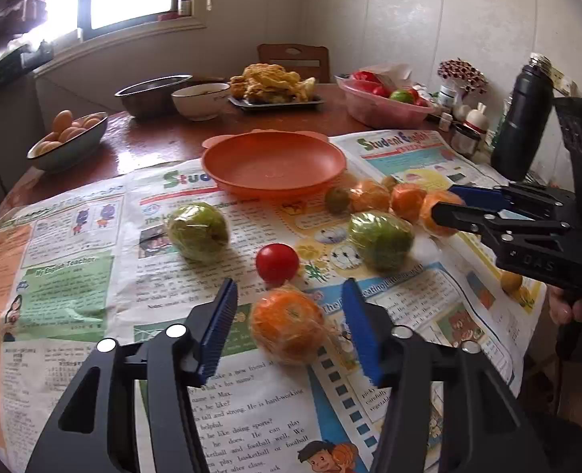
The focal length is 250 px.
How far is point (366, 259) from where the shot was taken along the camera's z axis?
0.183 meters

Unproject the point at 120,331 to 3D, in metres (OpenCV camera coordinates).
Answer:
(-0.114, 0.065, 0.127)

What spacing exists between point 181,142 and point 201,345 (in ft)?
1.149

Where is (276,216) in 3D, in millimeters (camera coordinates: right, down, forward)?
(-13, -18, 222)

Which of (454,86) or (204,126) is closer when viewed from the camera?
(204,126)

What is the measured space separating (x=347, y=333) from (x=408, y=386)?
3.89 inches

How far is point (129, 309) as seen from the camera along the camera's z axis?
141 millimetres

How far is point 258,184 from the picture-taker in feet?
0.830

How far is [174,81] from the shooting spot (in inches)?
18.79

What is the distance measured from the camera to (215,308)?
0.090m

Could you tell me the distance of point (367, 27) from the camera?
813 millimetres

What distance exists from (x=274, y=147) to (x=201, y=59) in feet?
3.682

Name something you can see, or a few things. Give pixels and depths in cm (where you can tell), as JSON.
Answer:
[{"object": "newspaper", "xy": [73, 274]}, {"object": "red tomato", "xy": [277, 262], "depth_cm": 16.0}]

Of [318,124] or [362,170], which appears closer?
[362,170]

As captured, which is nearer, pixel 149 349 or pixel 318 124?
pixel 149 349

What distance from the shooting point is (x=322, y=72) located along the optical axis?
1127 mm

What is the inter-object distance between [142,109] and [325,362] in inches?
21.51

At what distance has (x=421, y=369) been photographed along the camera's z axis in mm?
57
